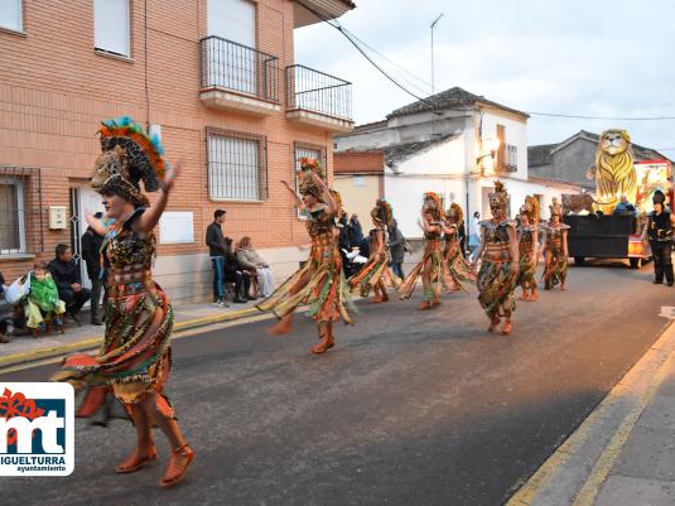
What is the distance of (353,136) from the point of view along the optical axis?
34.8 m

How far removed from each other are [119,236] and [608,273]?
1657cm

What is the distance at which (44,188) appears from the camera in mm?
10552

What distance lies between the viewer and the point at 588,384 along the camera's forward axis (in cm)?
624

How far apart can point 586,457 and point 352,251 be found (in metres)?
10.7

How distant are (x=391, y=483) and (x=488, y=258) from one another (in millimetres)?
5152

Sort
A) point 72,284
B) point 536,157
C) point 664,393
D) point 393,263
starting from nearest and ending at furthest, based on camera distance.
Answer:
point 664,393 → point 72,284 → point 393,263 → point 536,157

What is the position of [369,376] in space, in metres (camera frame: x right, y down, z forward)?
(0.33, 1.28, 6.59)

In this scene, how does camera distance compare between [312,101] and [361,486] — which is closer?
[361,486]

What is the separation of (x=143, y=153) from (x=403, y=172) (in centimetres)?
2283

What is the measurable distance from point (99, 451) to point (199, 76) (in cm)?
1058

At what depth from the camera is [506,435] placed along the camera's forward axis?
4818 mm

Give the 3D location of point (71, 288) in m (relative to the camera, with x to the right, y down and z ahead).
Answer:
(-4.14, 0.55, 9.86)

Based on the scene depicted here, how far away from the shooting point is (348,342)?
330 inches

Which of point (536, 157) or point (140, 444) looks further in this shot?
point (536, 157)

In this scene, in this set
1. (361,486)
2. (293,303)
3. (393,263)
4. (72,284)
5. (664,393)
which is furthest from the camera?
(393,263)

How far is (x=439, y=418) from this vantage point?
5240mm

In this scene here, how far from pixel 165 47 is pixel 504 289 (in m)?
8.66

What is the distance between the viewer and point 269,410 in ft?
18.0

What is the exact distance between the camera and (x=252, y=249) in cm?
1364

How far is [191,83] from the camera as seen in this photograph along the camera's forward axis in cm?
1352

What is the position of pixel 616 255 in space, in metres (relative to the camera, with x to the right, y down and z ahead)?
(8.41, 0.08, 19.23)

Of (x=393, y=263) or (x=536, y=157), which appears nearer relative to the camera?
(x=393, y=263)
